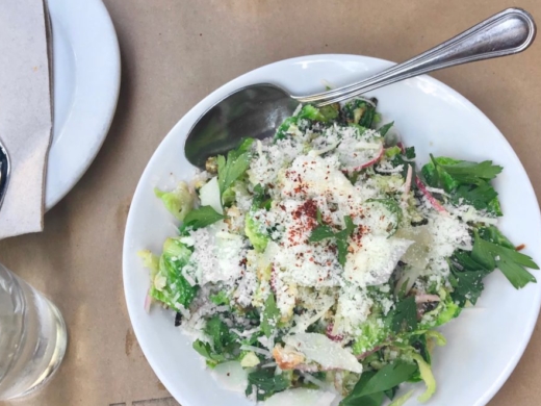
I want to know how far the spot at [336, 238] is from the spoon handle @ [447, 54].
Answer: They're about 4.5 in apart.
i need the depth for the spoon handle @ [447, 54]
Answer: It's roughly 15.3 in from the lens.
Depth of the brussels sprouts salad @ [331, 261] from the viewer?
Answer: About 14.9 in.
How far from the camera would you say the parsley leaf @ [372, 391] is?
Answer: Somewhere near 15.3 in.
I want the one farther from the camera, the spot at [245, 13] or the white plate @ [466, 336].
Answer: The spot at [245, 13] is deeper.
